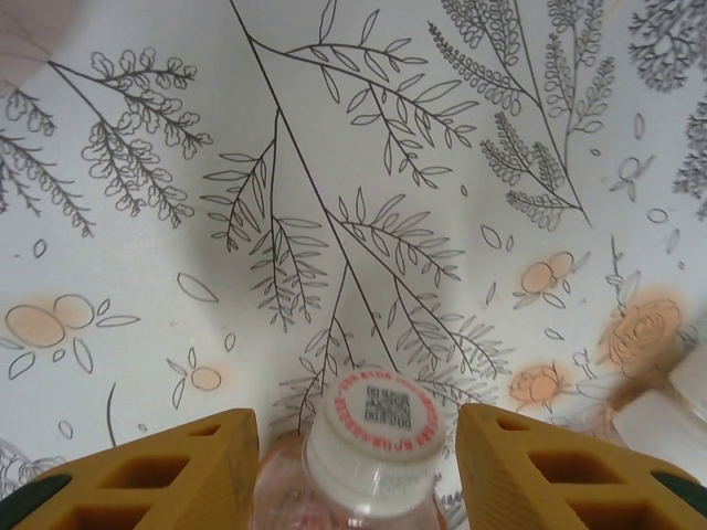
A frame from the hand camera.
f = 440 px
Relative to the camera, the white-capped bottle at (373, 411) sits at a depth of 9.3 cm.
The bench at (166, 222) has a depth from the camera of 9.7 cm.
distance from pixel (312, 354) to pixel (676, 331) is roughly 12.5 cm
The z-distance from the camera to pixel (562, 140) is 10.5 cm.
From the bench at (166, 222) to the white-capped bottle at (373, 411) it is 6.2 cm.
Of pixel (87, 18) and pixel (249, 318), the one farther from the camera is pixel (249, 318).
